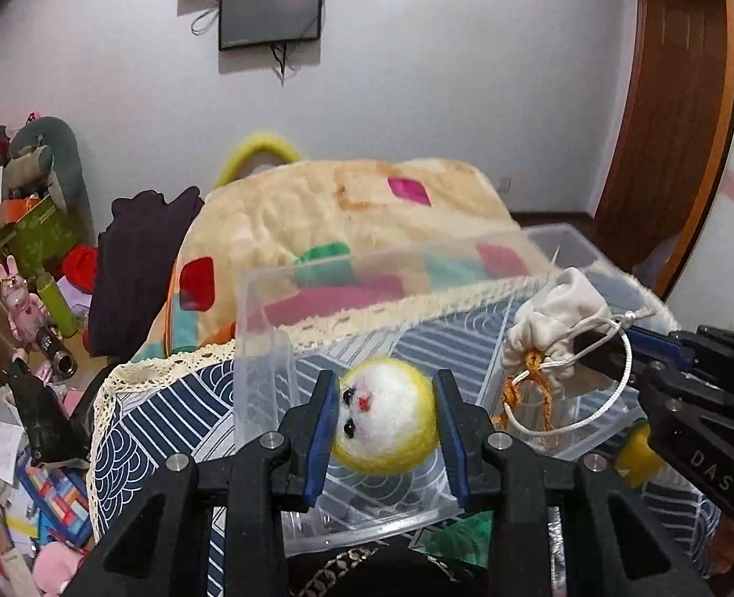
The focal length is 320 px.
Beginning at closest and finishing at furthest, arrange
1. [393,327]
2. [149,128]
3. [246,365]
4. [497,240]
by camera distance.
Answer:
1. [246,365]
2. [497,240]
3. [393,327]
4. [149,128]

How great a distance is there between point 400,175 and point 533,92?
1.302 metres

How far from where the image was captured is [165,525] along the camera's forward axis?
4.6 centimetres

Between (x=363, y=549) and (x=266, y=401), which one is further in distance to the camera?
(x=266, y=401)

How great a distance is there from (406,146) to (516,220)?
0.897 m

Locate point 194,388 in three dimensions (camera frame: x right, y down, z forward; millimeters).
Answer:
(-135, 69, 218)

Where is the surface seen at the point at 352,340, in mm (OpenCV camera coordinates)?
(-12, 32, 249)

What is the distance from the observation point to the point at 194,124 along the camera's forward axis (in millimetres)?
1080

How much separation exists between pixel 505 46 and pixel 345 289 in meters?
1.656

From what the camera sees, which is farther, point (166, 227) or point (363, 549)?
point (166, 227)

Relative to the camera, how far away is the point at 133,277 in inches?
18.64

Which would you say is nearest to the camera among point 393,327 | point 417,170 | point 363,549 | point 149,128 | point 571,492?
point 571,492

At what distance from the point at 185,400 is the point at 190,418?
1.8 cm

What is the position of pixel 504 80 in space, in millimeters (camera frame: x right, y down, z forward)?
(667, -1094, 1238)

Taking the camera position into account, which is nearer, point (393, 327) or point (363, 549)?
point (363, 549)

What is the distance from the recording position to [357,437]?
4.11 inches

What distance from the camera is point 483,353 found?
23.1 centimetres

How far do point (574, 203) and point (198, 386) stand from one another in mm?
2429

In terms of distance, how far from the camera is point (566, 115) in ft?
4.640

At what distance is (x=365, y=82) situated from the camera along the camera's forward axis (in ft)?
3.796

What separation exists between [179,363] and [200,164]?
1.291 m

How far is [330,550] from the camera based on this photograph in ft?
0.272

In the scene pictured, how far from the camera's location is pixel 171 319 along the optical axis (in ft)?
1.501
